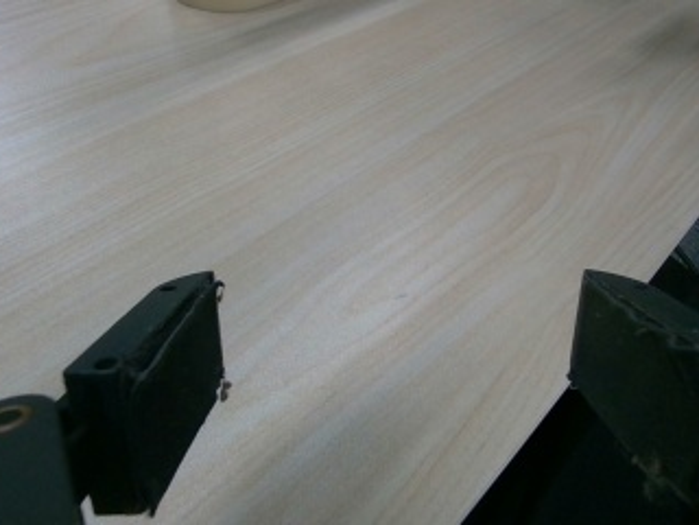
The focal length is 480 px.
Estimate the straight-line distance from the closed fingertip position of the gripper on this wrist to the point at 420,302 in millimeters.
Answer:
49

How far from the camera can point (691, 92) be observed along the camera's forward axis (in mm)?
256

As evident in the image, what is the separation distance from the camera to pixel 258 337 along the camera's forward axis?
0.485ft

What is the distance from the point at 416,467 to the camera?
131 mm

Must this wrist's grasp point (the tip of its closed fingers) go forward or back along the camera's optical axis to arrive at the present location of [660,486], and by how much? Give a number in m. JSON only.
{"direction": "back", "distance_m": 0.043}

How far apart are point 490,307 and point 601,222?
0.070m

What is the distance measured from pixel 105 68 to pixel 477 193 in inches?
6.89

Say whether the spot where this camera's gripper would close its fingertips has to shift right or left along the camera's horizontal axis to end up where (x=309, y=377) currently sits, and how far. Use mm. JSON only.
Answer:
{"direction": "left", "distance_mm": 24}

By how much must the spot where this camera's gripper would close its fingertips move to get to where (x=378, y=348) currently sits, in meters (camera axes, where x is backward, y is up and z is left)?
(-0.037, -0.020, 0.003)

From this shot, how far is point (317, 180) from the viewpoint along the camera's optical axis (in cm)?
18.9

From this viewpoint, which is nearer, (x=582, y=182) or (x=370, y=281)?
(x=370, y=281)

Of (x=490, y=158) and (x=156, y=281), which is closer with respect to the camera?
(x=156, y=281)

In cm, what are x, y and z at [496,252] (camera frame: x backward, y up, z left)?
(-17.7, 0.4, -5.5)

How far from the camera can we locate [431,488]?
0.128m

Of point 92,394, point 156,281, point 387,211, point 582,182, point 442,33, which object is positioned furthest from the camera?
point 442,33

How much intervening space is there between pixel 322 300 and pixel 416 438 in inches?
2.06

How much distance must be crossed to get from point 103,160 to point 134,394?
14.9 cm

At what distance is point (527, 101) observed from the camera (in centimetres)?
23.5

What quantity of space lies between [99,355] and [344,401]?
85 mm

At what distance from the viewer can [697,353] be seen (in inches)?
2.51

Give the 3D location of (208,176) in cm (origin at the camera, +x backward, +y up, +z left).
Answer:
(-18.5, 3.3, 5.4)

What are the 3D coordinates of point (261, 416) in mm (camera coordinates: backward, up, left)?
(-134, -43, 25)

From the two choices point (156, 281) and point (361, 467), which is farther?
point (156, 281)

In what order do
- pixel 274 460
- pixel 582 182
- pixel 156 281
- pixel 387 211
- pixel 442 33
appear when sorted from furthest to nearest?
pixel 442 33 → pixel 582 182 → pixel 387 211 → pixel 156 281 → pixel 274 460

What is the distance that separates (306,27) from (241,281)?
16.3cm

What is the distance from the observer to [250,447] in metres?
0.129

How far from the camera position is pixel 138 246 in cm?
16.3
